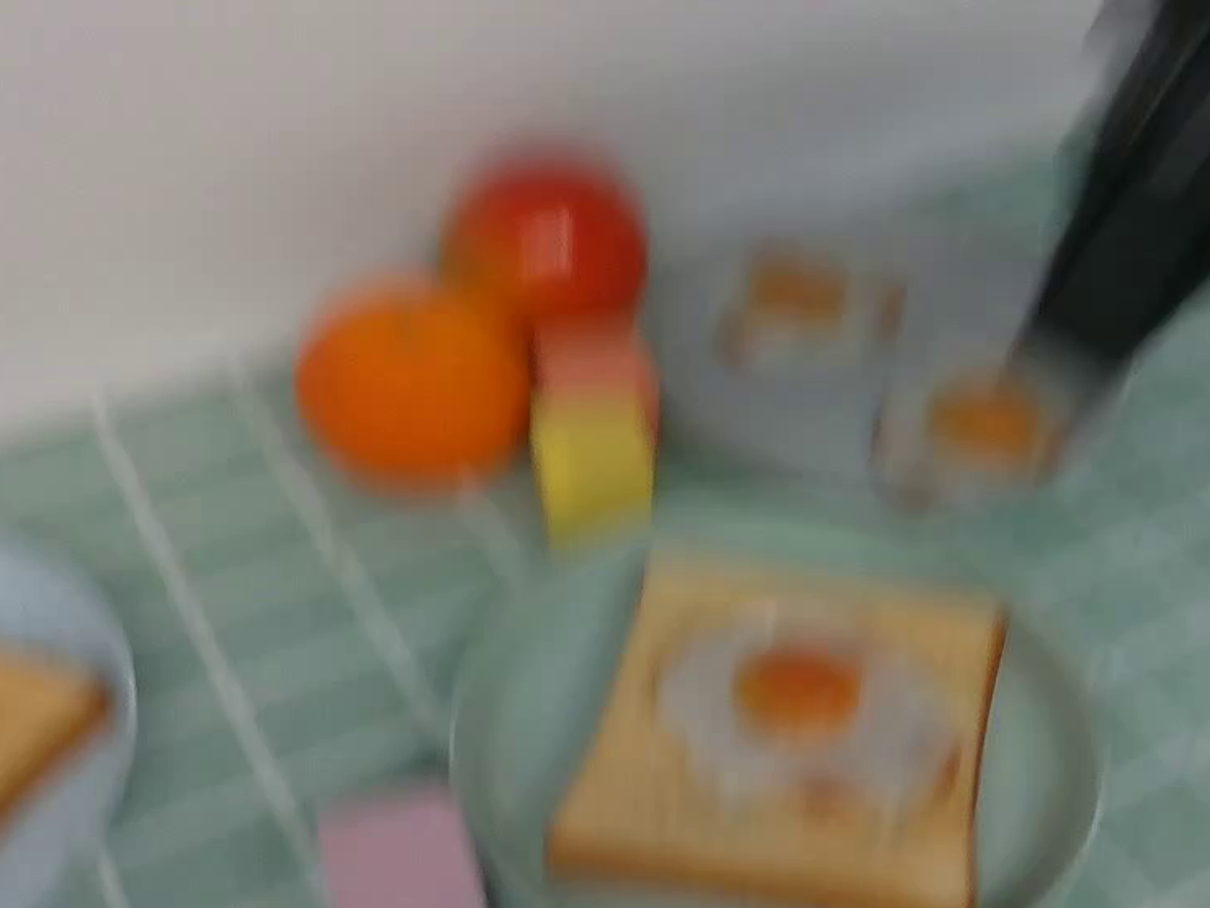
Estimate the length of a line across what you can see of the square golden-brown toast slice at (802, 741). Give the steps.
Real span ≈ 10.7 cm
Edge pixels: (606, 704), (977, 775)
Span in pixels = √((977 − 606)² + (775 − 704)²) = 378 px
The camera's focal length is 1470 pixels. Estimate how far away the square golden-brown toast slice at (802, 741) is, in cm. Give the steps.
Distance = focal length × real span / span in pixels = 1470 × 10.7 / 378 = 41.6 cm
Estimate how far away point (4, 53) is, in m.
0.439
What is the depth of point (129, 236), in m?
0.498
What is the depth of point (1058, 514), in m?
0.559
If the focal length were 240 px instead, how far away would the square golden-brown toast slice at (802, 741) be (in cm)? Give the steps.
Distance = focal length × real span / span in pixels = 240 × 10.7 / 378 = 6.8 cm
